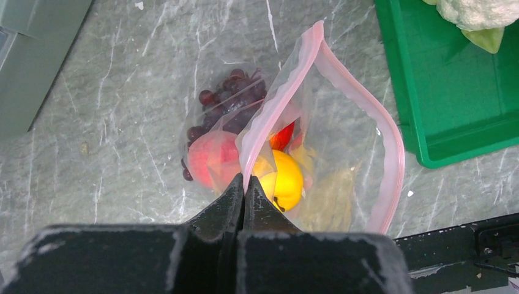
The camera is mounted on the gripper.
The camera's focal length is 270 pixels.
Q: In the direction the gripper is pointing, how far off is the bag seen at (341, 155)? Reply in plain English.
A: Along the gripper's pointing direction, the bag seen at (341, 155) lies ahead of the fingertips by 17.4 cm.
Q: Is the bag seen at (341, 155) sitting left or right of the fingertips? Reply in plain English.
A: The bag seen at (341, 155) is positioned to the gripper's right.
